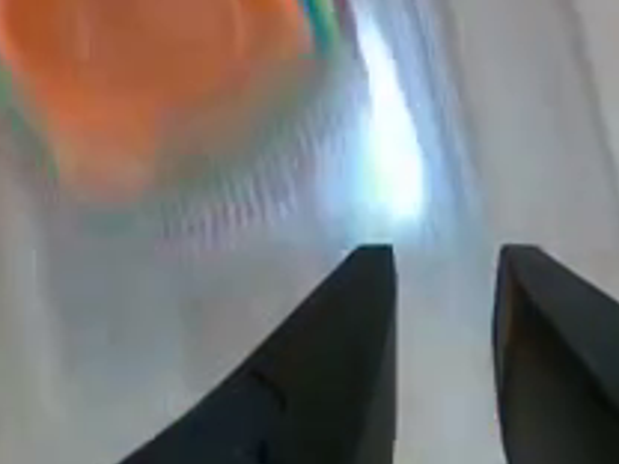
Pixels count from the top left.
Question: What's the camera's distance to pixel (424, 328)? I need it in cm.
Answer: 26.7cm

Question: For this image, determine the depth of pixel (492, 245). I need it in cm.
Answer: 26.8cm

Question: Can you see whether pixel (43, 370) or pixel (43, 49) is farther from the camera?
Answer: Pixel (43, 370)

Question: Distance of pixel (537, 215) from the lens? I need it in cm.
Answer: 26.9cm

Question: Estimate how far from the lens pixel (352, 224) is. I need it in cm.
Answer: 26.6cm

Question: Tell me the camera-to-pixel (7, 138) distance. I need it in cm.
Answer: 25.8cm

